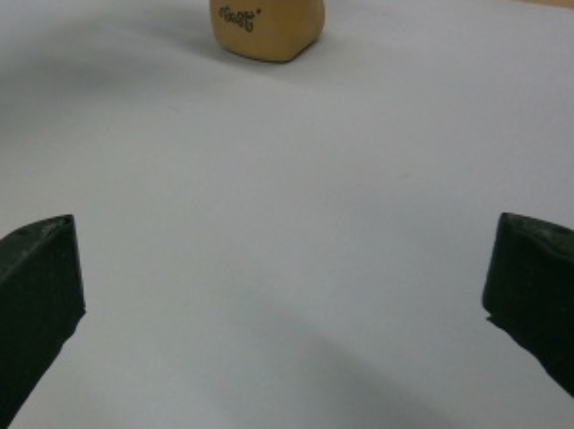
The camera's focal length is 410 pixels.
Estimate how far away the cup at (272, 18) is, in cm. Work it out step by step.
Physical size ≈ 8.1 cm
Endpoints: (211, 18), (324, 18)
Size in pixels = 324 - 211 = 113 px
Depth = focal length × physical size / size in pixels = 410 × 8.1 / 113 = 29.4 cm
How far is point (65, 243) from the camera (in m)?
0.084
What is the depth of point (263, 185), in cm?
21.1
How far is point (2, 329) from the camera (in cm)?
6.6
